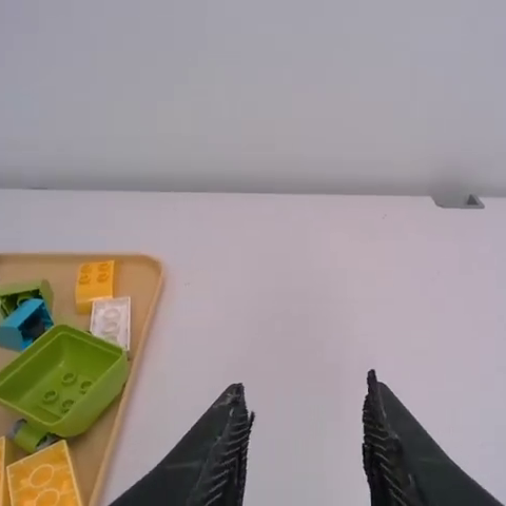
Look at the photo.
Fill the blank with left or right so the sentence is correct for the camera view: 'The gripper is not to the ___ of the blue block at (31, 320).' left
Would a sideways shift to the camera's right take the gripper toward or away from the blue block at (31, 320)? away from
